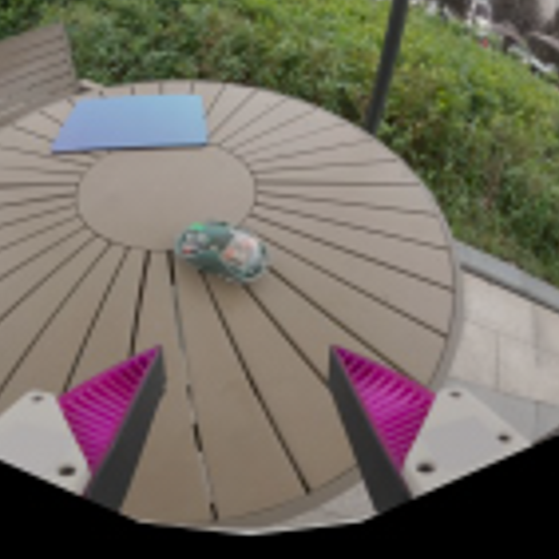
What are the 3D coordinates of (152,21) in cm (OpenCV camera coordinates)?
(-89.5, -182.1, 185.8)

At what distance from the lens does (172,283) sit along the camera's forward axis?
1.110ft

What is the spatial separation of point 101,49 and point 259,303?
2.534 metres

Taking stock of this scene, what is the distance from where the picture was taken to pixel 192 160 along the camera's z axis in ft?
1.550

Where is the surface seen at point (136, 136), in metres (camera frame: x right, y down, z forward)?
(-0.227, -0.223, 0.486)

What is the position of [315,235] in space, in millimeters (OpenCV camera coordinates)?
(43, -51, 411)

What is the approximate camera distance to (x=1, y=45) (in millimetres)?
614

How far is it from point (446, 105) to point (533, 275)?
109.6 centimetres

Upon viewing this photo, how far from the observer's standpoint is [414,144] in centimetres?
161.8

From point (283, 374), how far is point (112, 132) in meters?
0.461

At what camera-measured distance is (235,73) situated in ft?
5.644

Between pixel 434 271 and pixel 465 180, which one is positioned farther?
pixel 465 180

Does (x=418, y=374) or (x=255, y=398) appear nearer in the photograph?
(x=255, y=398)

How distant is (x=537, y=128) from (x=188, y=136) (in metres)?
1.932

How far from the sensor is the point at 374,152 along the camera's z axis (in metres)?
0.575

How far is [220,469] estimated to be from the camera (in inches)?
9.14

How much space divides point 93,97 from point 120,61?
1.912m

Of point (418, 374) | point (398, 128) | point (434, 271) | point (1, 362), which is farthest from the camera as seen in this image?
point (398, 128)

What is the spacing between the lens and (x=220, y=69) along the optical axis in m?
1.705

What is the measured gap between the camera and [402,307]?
362 millimetres

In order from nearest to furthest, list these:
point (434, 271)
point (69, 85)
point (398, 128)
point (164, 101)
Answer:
point (434, 271) < point (164, 101) < point (69, 85) < point (398, 128)

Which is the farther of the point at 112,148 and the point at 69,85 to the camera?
the point at 69,85

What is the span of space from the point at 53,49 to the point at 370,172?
3.566 ft
